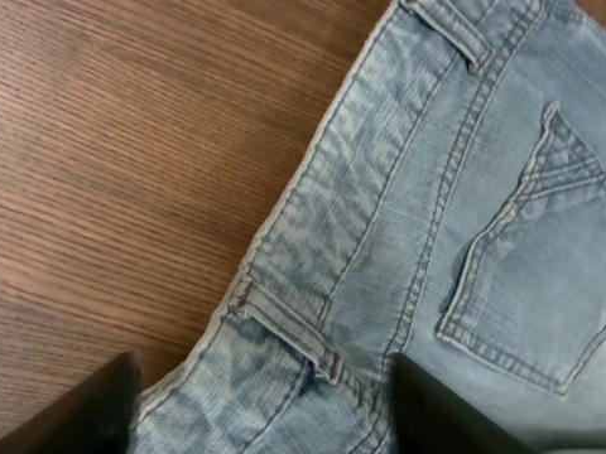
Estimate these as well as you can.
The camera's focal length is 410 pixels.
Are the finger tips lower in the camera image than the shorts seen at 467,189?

yes

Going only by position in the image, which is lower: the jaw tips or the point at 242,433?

the point at 242,433

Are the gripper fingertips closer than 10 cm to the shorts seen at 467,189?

no

